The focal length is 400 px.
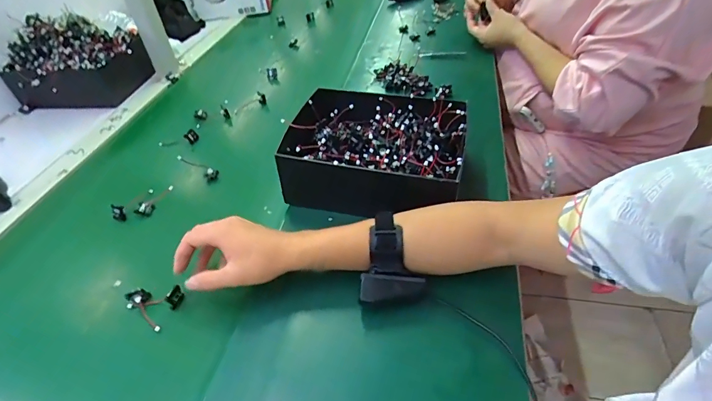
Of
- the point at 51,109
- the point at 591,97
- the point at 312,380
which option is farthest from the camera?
the point at 51,109

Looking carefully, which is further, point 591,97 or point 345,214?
point 591,97

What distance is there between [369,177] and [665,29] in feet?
1.76

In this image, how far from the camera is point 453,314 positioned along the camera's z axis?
0.42 m

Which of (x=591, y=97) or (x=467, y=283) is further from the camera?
(x=591, y=97)

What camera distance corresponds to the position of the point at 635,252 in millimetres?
276

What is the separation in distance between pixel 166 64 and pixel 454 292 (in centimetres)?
83.9

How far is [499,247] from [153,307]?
1.301 ft

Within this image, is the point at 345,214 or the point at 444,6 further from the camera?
the point at 444,6

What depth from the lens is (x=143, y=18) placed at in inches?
34.02

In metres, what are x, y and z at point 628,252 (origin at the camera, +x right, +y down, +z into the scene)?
(0.192, 0.037, 0.281)

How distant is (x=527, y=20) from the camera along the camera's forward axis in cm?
80.8

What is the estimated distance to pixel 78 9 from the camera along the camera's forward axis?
3.487 ft

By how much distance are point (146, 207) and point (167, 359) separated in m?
0.25

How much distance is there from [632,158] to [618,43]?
0.29 m

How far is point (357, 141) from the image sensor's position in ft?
1.74

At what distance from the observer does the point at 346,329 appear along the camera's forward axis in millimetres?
434

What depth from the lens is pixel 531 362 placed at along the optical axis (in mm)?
1069

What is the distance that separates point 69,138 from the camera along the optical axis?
0.77 m

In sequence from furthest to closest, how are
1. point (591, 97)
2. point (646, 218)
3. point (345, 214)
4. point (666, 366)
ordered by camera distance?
point (666, 366) → point (591, 97) → point (345, 214) → point (646, 218)

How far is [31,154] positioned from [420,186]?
72.4 centimetres

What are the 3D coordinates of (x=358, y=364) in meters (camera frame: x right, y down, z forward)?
(0.002, 0.169, 0.411)

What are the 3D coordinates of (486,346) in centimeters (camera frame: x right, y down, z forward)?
(13.3, 14.9, 40.8)
